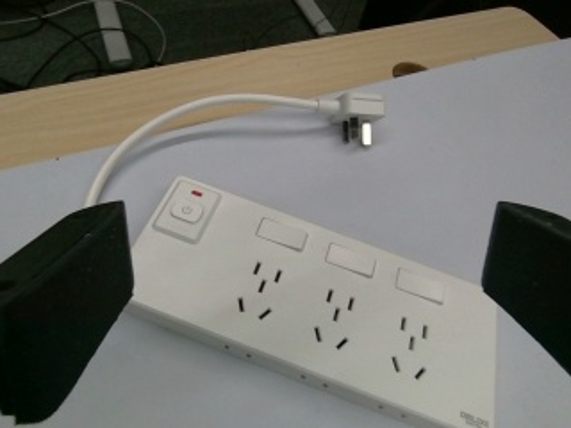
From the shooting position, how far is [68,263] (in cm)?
6.9

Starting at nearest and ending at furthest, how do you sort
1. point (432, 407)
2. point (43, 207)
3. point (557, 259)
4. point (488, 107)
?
1. point (557, 259)
2. point (432, 407)
3. point (43, 207)
4. point (488, 107)

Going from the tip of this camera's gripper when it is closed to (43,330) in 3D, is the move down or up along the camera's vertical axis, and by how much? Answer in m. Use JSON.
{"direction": "down", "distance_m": 0.017}

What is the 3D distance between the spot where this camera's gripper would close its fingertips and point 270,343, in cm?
11.1

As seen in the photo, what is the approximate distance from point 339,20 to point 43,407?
5.325ft

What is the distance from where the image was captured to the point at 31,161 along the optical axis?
0.948ft

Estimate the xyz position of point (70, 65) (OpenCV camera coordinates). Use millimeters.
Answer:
(-674, -467, 1199)

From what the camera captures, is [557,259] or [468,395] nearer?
[557,259]

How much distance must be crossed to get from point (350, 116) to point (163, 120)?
0.456 ft

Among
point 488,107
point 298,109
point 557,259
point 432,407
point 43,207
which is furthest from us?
point 488,107

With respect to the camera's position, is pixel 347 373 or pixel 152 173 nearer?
pixel 347 373

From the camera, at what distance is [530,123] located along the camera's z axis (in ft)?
1.190

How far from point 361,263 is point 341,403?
0.259 feet

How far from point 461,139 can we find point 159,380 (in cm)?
29.8

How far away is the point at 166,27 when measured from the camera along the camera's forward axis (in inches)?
53.38

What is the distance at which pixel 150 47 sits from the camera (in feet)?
4.227

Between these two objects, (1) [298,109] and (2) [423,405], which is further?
(1) [298,109]

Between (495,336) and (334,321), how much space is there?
93mm

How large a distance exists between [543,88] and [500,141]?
11.1cm

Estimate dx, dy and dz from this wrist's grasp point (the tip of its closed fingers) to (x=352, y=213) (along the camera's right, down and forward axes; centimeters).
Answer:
(3.9, -0.3, 16.7)

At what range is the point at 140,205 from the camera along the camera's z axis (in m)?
0.259

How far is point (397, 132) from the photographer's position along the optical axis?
32.9cm

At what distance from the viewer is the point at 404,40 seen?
444mm

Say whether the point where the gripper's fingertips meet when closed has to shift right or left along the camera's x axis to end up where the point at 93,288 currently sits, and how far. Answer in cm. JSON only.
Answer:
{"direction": "left", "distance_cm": 4.7}

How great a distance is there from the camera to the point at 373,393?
195 mm

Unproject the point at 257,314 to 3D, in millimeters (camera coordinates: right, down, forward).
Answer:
(-15, 54, 208)

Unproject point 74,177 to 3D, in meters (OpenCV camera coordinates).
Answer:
(-0.145, -0.025, 0.263)
